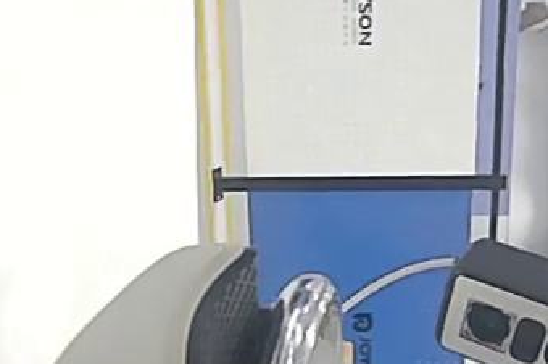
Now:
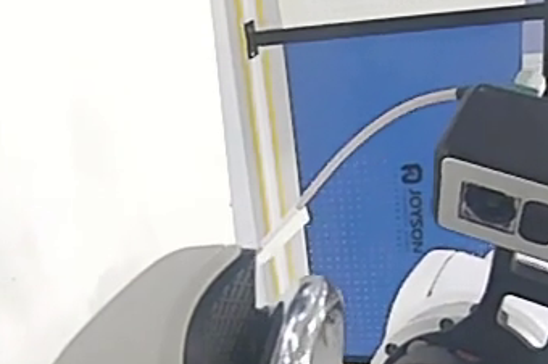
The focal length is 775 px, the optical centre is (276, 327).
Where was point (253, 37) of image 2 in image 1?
[220, 183]
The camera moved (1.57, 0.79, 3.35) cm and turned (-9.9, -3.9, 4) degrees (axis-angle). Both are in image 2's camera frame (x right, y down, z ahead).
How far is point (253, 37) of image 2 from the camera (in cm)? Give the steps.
Match in image 1: (220, 183)
Lens distortion: small
Corrected for the turn = (220, 183) rotated by (9.9, 3.9, -4) degrees = (256, 42)
Parallax in y = 42 − 37 = 5 px, too small to triangulate
Depth by eye ≈ 279.5 cm
